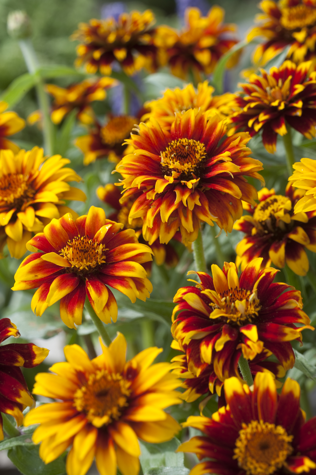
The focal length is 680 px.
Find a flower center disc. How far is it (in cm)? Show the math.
Location: (102, 397)
Edge pixels: (86, 416), (122, 377)
Span in the image = √((122 − 86)² + (416 − 377)²) = 53 px
Physical span ≈ 1.5 cm
Distance = focal length × physical span ÷ span in the image = 680 × 1.5 ÷ 53 = 19.2 cm
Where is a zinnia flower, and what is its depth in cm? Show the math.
Location: (187, 175)
Edge pixels: (121, 198), (250, 153)
Span in the image = √((250 − 121)² + (198 − 153)²) = 137 px
Physical span ≈ 4.6 cm
Distance = focal length × physical span ÷ span in the image = 680 × 4.6 ÷ 137 = 22.8 cm
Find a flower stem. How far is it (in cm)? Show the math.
Location: (40, 93)
Edge pixels: (26, 39), (52, 154)
Span in the image = √((52 − 26)² + (154 − 39)²) = 118 px
Physical span ≈ 6.6 cm
Distance = focal length × physical span ÷ span in the image = 680 × 6.6 ÷ 118 = 38.0 cm
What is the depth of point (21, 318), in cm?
30.0
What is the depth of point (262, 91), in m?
0.27
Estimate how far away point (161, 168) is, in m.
0.24
